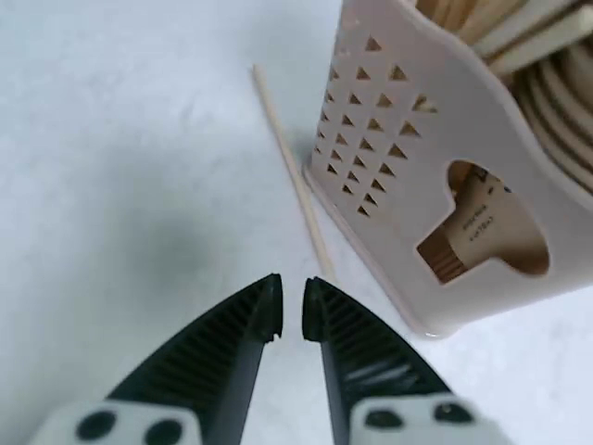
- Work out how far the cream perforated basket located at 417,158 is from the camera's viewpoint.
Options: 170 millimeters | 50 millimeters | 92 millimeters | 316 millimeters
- 170 millimeters
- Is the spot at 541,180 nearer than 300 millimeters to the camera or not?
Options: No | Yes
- Yes
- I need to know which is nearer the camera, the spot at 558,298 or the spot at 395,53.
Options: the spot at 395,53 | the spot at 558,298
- the spot at 395,53
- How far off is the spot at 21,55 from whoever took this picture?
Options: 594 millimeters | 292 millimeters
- 292 millimeters
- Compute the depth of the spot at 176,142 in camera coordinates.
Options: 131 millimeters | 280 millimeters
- 280 millimeters
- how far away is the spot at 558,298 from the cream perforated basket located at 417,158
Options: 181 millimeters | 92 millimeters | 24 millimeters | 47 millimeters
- 181 millimeters
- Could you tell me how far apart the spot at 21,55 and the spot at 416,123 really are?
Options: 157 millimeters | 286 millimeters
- 286 millimeters
